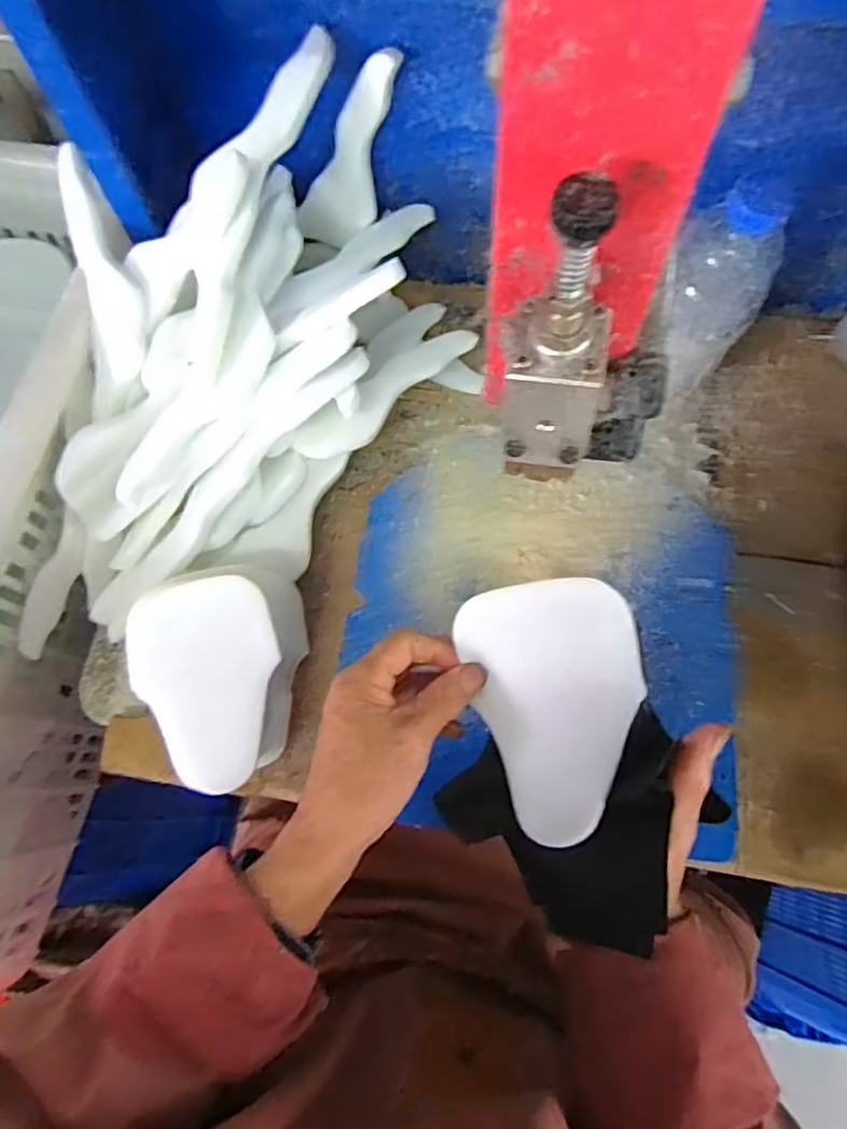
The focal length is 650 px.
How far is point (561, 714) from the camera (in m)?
0.349
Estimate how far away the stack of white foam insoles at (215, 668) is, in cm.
47.1
